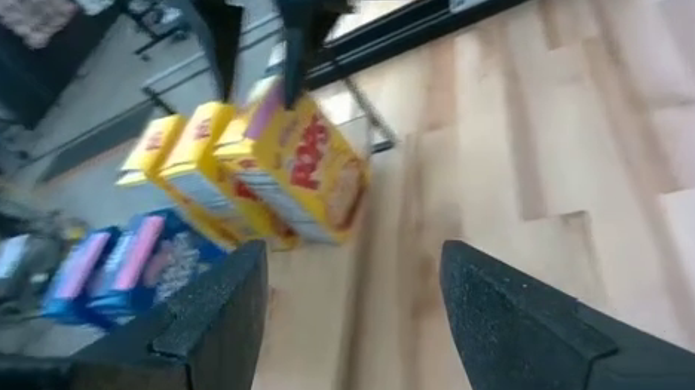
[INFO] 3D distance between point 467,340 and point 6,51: 19.2 ft
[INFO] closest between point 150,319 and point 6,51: point 150,319
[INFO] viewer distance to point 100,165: 10.9 ft
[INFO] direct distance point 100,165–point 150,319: 12.2 ft
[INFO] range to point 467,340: 0.3 ft
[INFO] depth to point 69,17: 16.3 ft
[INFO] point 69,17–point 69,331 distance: 13.7 ft
